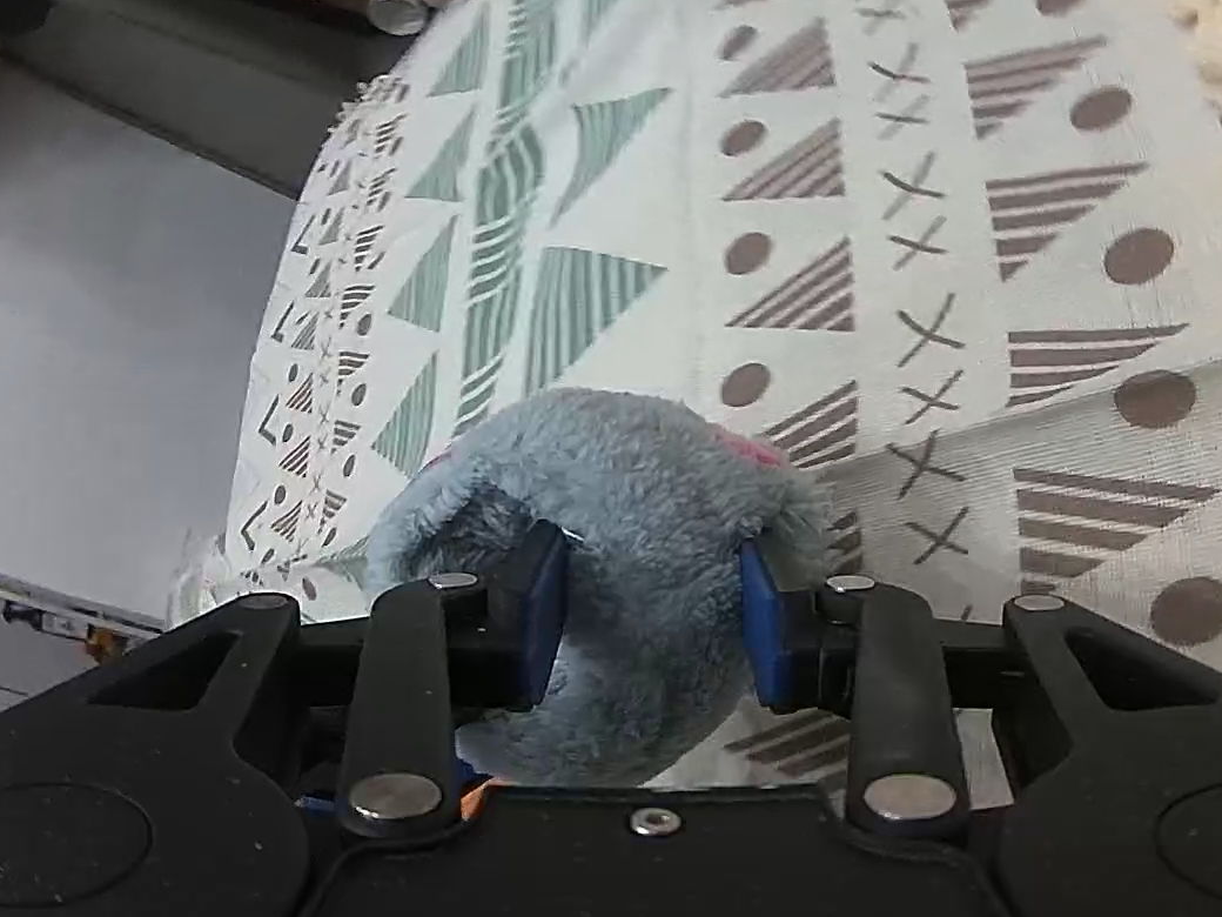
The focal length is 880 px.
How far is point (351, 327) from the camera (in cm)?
53.2
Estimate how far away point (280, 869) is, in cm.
4.6
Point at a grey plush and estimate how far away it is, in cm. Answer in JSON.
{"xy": [652, 499], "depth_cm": 12.8}
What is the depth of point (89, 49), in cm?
129.0
